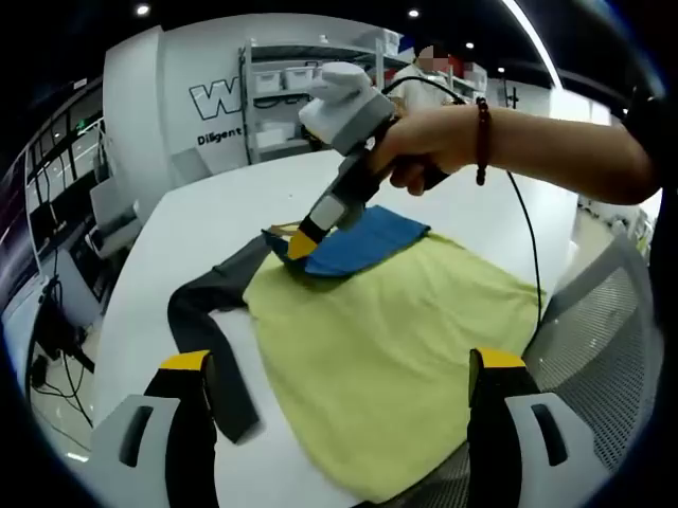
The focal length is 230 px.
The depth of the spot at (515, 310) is 23 cm.
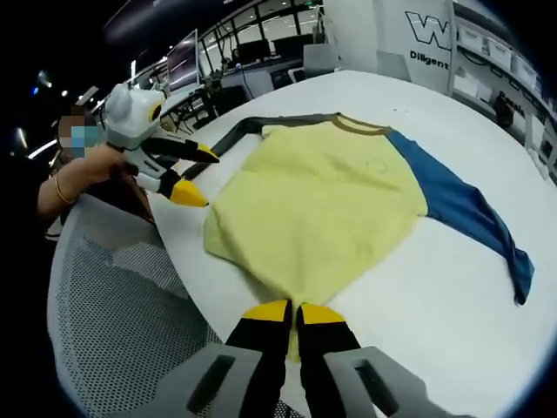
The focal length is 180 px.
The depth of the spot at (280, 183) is 24 cm.
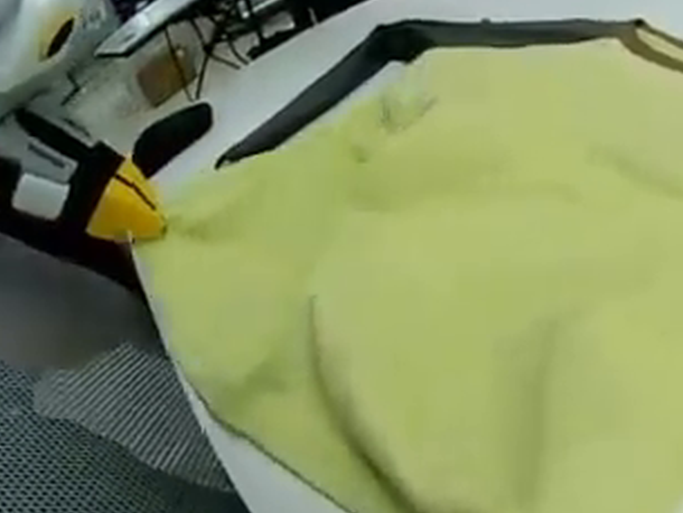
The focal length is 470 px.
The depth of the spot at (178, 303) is 26 cm.
